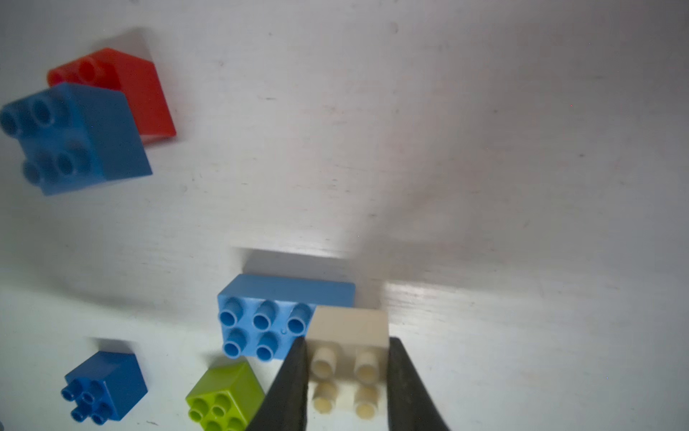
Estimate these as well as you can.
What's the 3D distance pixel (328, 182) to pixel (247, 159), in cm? 3.9 cm.
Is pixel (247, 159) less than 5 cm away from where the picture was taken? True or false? False.
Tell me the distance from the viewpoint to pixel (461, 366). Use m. 0.129 m.
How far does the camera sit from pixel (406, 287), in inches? 4.8 in.
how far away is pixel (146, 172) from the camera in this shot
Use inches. 4.0 in.
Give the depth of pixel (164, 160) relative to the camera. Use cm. 11.9 cm.
